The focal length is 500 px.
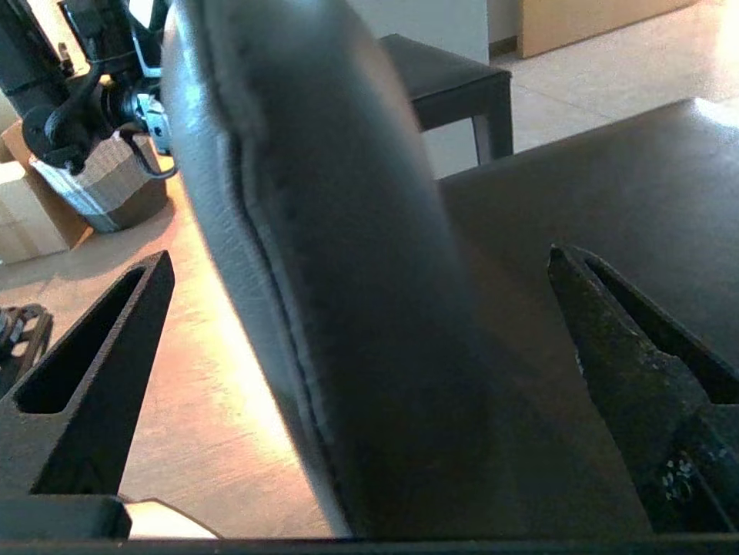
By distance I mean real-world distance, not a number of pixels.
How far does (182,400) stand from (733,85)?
1.957 meters

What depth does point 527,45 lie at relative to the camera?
94.68 inches

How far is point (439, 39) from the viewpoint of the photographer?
47.59 inches

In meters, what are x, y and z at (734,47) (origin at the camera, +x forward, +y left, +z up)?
(1.973, -1.368, 0.865)

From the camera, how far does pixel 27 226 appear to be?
1.857 meters

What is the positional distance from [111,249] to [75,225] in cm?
31.3

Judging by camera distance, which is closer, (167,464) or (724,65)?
(167,464)

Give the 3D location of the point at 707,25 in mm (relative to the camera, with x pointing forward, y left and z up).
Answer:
(2242, -1443, 1084)

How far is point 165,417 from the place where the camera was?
3.382ft

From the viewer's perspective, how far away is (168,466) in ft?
3.037

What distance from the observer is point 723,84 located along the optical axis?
5.743 ft

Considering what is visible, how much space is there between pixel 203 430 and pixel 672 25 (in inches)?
103.73

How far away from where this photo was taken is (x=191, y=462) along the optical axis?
92.1 cm

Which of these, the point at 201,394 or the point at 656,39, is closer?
the point at 201,394

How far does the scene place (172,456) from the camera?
94.1 cm

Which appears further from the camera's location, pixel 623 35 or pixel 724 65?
pixel 623 35

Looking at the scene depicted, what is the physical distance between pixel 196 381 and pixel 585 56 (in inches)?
86.11
